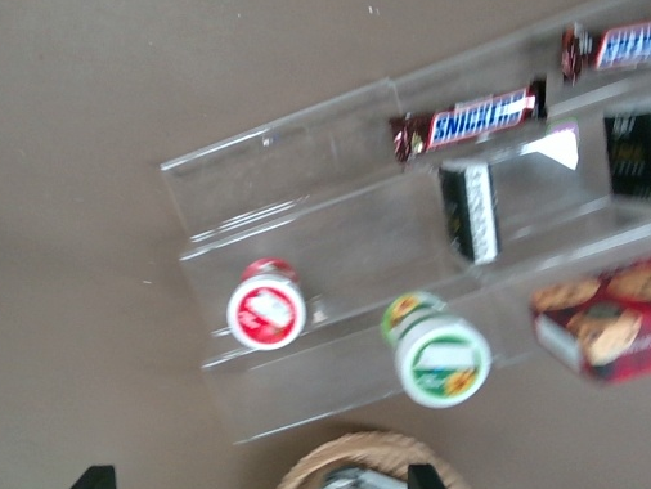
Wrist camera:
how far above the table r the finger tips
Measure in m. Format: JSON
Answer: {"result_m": 0.382}
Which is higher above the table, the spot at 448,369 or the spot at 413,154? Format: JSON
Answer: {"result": "spot at 448,369"}
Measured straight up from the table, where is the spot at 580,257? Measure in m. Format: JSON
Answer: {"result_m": 0.148}
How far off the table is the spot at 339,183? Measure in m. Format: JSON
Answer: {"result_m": 0.000}
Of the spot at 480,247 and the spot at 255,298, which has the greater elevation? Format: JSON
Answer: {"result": "spot at 255,298"}
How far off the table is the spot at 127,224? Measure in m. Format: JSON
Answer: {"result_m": 0.000}
